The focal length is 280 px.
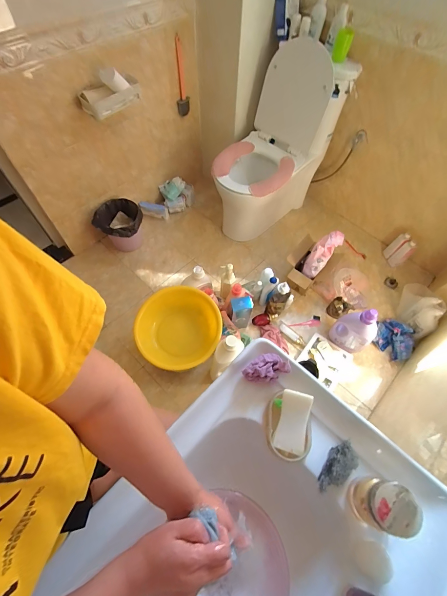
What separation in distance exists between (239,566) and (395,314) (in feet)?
4.37

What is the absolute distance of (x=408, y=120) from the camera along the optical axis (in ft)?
4.31

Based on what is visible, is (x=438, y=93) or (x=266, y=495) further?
(x=438, y=93)

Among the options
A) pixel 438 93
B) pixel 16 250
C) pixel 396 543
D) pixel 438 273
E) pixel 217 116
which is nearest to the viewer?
pixel 16 250

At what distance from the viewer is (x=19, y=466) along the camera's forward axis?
0.670 feet

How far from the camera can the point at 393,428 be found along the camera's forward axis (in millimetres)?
931

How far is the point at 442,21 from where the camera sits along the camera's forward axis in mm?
1012

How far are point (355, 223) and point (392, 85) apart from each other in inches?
28.22

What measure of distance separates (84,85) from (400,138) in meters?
1.45

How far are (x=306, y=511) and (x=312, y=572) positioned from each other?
0.08 m

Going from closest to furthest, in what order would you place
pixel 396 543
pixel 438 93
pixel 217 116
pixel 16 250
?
pixel 16 250 → pixel 396 543 → pixel 438 93 → pixel 217 116

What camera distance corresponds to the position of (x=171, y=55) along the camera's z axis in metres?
1.40

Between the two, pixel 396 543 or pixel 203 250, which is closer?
pixel 396 543

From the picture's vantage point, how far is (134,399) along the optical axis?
33.4 cm

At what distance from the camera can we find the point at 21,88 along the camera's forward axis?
3.207 ft

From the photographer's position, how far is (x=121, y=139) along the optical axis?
1385mm

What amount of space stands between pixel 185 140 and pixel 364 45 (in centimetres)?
99.8

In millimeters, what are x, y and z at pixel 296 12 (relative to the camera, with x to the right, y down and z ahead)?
(336, -1306, 1293)

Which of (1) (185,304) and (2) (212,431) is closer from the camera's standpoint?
(2) (212,431)

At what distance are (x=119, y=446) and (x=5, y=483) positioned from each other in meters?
0.14

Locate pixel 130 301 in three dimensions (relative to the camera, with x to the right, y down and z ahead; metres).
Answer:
(-0.518, 0.020, 1.574)

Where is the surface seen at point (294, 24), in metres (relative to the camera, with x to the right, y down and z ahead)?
(0.332, -1.272, 1.311)

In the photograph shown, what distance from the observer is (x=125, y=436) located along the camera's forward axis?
1.065ft
